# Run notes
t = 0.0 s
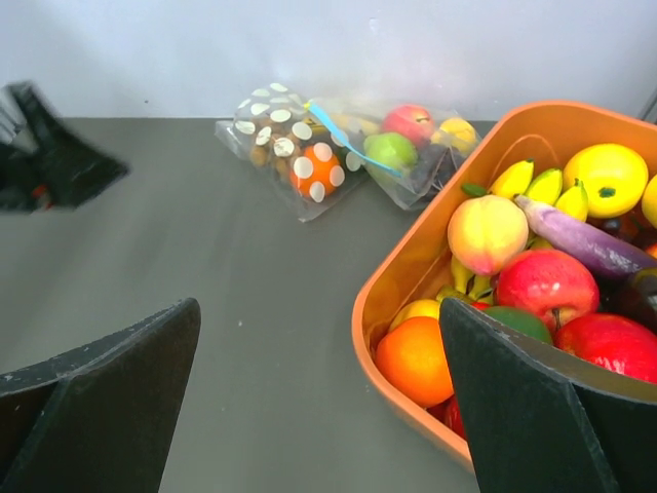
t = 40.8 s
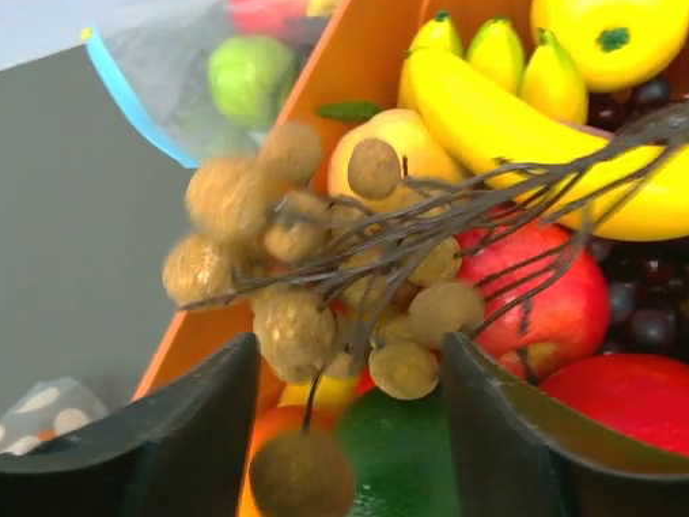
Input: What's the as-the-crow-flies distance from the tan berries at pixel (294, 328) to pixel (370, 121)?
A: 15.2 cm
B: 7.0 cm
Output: A: 15.2 cm
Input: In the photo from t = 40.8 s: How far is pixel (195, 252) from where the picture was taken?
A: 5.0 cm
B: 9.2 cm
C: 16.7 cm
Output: C: 16.7 cm
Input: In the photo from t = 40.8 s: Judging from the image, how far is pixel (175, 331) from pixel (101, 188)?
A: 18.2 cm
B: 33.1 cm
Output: B: 33.1 cm
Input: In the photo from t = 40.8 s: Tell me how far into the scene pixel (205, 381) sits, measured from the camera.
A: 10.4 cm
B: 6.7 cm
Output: A: 10.4 cm
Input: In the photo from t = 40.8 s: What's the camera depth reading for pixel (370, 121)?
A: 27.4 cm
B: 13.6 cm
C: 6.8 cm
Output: A: 27.4 cm
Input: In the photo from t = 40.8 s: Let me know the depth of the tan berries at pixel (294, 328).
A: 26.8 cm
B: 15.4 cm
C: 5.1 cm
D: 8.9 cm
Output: B: 15.4 cm
